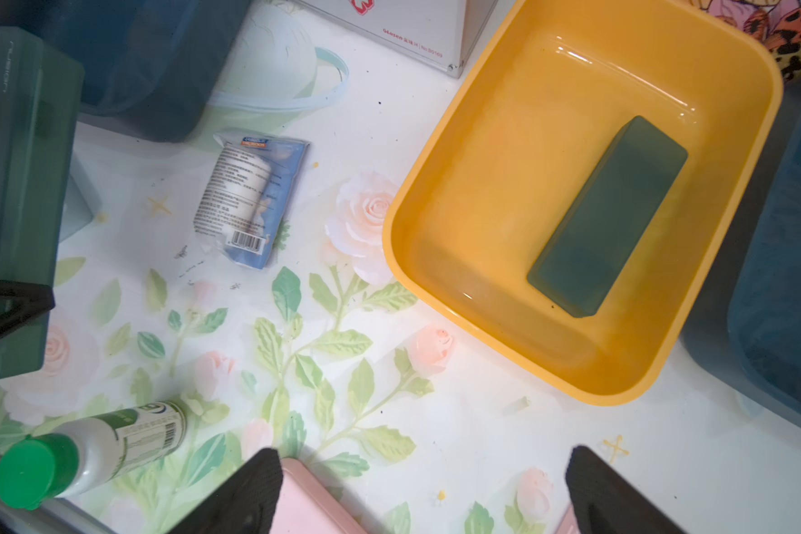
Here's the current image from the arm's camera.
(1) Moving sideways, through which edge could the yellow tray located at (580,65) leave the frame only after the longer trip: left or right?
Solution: Left.
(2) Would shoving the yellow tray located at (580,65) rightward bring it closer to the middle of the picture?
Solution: No.
